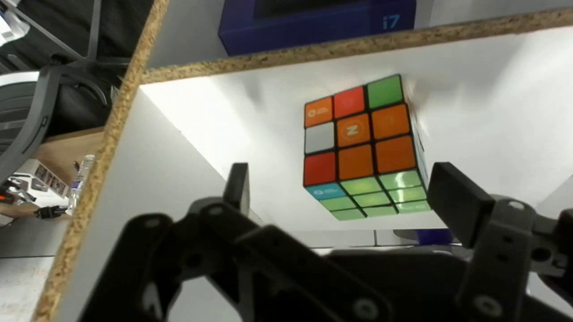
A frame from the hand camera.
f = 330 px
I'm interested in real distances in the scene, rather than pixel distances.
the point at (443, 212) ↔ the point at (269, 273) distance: 99 mm.
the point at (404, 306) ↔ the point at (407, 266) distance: 15 mm.
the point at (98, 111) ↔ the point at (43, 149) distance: 175 mm.
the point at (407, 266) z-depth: 89 mm.
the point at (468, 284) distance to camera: 72 mm.
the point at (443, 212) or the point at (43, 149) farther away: The point at (43, 149).
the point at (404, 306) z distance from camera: 76 mm.
